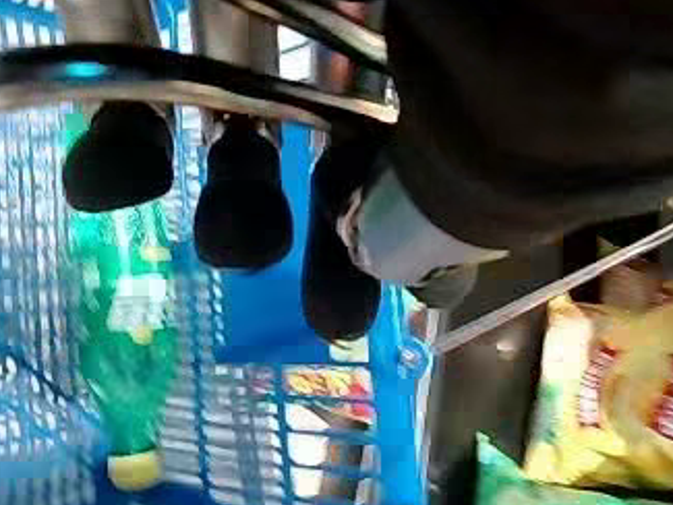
**How far does the camera sit from the surface at 272,48, in millimetres?**
118

**Let me know the depth of the surface at 417,17. (Unit: millimetres)**
68

**What's the depth of the surface at 377,437 in this frame, in millimetres?**
330

**how far is the surface at 272,48 from the surface at 377,437 in real life
(Unit: millimetres)**
251

**Which object lies further away from the lens, the surface at 228,367 or the surface at 450,195?**
surface at 228,367

**Give me the range from the camera to the surface at 539,224. (Unit: millimetres)**
83

